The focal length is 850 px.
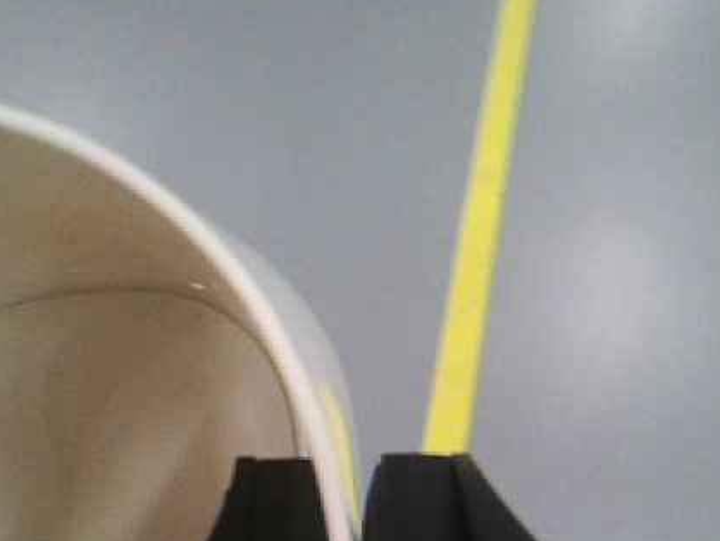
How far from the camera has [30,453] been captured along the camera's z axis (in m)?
0.199

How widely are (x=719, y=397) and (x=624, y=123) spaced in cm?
47.8

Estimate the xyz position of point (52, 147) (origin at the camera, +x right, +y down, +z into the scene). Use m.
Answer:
(-0.049, -0.019, 0.135)

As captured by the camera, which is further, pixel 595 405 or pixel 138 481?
pixel 595 405

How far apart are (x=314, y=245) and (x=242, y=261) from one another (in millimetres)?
1164

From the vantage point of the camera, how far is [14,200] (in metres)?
0.156

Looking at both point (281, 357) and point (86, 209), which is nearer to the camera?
point (281, 357)

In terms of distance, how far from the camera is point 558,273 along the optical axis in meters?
1.291

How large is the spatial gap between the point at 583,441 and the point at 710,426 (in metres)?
0.421

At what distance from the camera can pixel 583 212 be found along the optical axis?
136.8cm

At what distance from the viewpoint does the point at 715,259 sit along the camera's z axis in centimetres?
134.4

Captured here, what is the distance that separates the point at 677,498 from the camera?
4.070 feet

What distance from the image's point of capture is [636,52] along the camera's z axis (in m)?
1.521

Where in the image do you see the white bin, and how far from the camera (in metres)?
[45,417], 0.199 metres

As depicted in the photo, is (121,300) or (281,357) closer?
(281,357)

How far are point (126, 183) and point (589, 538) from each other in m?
1.152

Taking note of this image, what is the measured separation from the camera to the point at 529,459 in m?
1.195

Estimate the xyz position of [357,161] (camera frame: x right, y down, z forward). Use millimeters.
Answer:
(-4, -177, 1383)
